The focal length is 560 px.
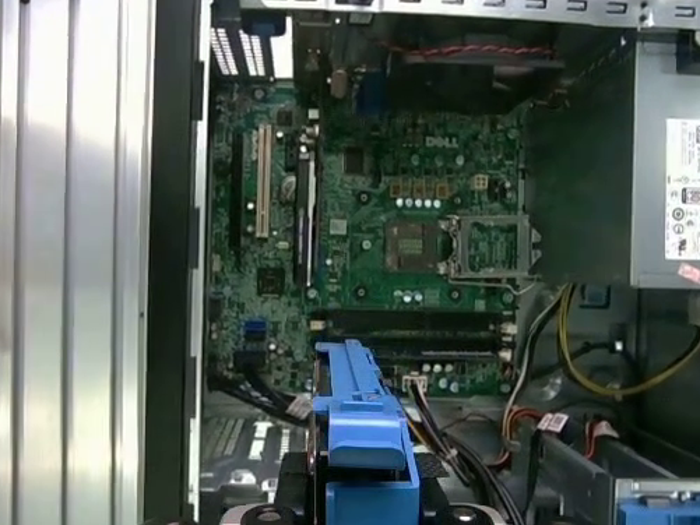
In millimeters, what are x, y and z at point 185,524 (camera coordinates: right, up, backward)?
(-33, -52, -107)

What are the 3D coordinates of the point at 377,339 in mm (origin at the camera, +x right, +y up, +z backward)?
(21, -60, -434)

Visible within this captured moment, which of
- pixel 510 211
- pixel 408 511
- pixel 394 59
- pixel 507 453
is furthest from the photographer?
pixel 510 211

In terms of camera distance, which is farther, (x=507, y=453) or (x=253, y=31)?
(x=507, y=453)

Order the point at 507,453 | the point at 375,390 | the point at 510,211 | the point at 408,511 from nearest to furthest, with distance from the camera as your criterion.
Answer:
1. the point at 408,511
2. the point at 375,390
3. the point at 507,453
4. the point at 510,211

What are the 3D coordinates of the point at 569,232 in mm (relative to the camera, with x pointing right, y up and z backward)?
(148, 20, -382)

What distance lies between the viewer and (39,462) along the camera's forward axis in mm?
433

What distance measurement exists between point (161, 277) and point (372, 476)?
17.8cm

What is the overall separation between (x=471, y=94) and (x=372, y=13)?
0.313ft

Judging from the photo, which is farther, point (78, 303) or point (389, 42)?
point (78, 303)

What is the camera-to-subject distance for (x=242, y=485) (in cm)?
28.9

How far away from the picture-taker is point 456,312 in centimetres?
44.1

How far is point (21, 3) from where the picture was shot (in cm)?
43.7

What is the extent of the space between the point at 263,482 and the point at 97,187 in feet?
0.93

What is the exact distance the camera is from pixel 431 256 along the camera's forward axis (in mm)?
441

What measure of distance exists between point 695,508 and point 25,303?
477 mm

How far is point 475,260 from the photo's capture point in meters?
0.45

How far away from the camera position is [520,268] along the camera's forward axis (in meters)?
0.43

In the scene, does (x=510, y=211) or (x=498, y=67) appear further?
(x=510, y=211)

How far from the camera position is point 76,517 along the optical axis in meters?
0.44

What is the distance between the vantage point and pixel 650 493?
12.12 inches

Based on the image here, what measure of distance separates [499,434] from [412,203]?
0.646 ft

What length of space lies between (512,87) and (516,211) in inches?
5.06
